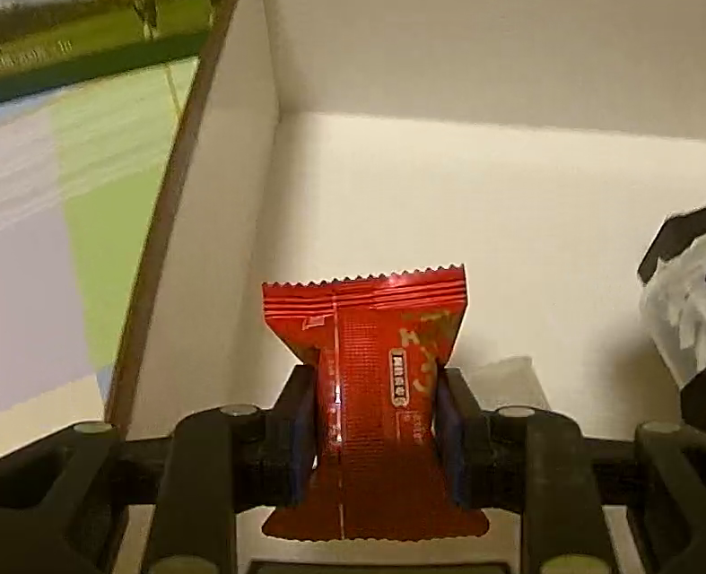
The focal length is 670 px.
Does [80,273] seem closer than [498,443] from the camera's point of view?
No

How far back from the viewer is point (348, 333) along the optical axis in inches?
5.82

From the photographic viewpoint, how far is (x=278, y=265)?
296mm

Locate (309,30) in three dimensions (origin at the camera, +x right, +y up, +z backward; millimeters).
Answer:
(-21, 115, -287)

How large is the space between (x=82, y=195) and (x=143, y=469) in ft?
0.839

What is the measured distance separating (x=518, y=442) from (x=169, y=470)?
0.177 ft

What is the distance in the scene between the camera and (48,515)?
71mm

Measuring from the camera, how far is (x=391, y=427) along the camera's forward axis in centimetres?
13.6

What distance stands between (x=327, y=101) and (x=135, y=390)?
0.696 ft

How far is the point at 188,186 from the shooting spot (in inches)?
7.53

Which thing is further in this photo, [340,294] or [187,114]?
[187,114]

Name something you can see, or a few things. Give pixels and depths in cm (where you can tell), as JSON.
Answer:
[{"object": "red candy packet", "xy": [368, 366], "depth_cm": 14.3}, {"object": "small clear wrapper", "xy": [511, 381]}, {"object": "open brown box", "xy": [487, 53], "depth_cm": 28.9}]

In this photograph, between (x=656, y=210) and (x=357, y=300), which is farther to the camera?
(x=656, y=210)

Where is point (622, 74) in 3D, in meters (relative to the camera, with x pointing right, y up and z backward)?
(0.129, 0.100, -0.290)

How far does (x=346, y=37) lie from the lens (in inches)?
11.35

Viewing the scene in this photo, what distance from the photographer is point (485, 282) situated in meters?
0.291

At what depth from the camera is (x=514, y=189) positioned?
1.029 feet

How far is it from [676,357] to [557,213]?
169 millimetres
